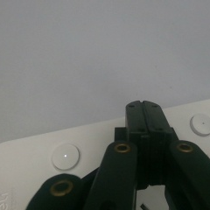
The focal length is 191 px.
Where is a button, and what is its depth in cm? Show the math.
Pixel: (66, 156)
Edge pixels: (52, 157), (79, 157)
Apparent size = 79 − 52 = 27 px
True size ≈ 1.5 cm
Depth = focal length × true size / apparent size = 191 × 1.5 / 27 = 10.6 cm
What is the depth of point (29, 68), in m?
0.17
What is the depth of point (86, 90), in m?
0.16
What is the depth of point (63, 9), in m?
0.21
